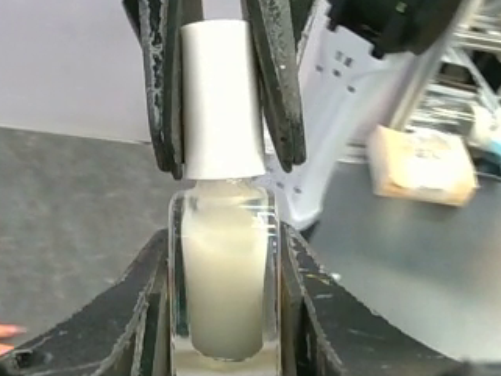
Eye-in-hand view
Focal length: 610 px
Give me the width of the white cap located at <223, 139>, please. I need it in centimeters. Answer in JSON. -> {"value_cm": 1.4}
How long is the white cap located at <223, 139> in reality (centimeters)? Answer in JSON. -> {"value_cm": 3.1}
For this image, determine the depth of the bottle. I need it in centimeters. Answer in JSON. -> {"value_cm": 10.2}
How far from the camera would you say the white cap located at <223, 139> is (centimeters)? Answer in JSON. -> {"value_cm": 11.6}
